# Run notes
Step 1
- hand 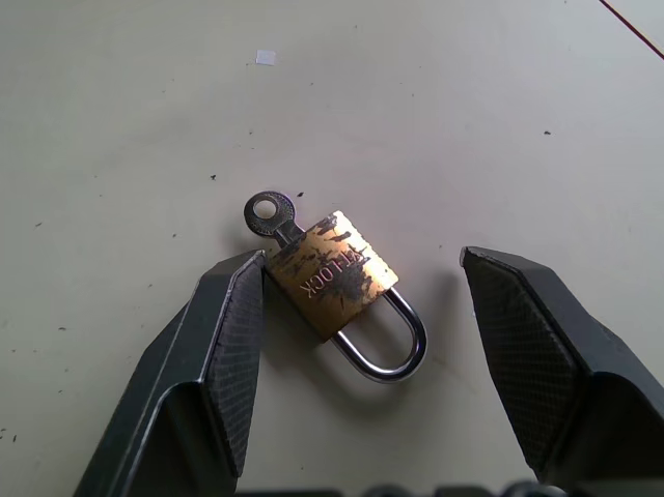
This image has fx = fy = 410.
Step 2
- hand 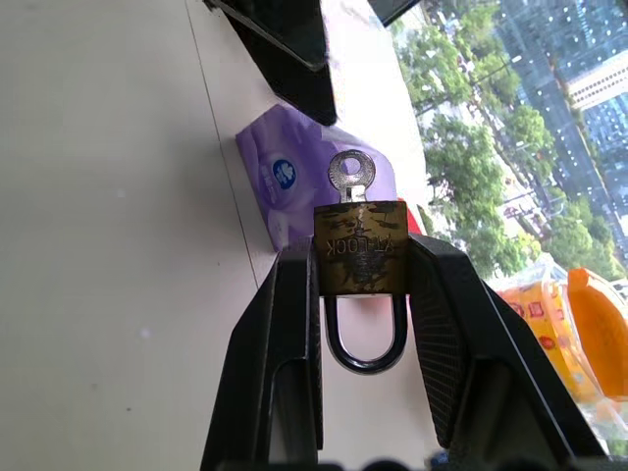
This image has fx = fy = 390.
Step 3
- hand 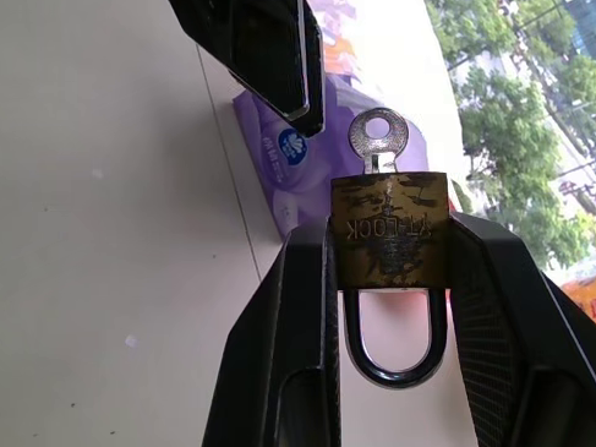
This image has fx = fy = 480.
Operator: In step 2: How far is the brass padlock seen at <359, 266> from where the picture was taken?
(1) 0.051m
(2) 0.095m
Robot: (2)
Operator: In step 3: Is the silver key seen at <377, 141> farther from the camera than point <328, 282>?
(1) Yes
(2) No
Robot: (1)
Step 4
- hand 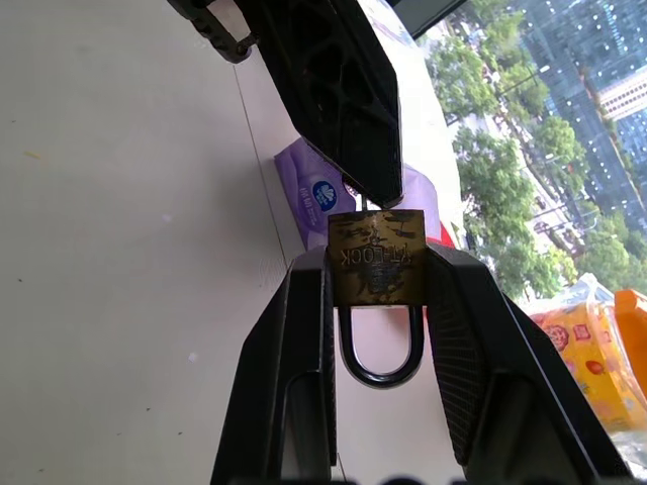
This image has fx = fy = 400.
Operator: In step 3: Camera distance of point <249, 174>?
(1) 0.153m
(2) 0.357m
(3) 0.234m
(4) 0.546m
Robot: (2)
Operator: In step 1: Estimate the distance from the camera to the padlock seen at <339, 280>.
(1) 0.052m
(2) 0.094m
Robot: (2)
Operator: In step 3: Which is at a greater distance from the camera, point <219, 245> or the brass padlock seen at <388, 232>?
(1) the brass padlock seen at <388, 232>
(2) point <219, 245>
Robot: (2)
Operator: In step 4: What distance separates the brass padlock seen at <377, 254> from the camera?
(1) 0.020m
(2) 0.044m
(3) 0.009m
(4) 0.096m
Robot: (4)
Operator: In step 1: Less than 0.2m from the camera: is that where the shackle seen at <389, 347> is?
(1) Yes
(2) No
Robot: (1)
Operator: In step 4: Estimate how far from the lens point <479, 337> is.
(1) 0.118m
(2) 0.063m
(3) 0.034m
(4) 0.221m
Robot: (2)
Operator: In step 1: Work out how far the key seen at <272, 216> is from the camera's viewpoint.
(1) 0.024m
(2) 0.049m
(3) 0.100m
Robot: (3)
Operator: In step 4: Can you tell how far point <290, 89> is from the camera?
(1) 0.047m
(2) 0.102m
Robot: (2)
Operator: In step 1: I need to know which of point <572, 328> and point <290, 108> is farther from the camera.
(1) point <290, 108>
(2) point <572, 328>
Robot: (1)
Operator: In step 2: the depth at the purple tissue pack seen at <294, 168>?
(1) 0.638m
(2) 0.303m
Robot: (2)
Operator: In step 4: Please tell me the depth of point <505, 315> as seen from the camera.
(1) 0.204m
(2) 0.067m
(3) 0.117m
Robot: (2)
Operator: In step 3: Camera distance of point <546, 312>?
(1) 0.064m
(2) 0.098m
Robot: (1)
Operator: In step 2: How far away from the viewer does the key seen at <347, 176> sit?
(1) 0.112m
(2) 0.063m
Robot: (1)
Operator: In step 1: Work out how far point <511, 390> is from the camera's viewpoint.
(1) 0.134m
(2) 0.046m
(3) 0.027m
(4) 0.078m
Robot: (4)
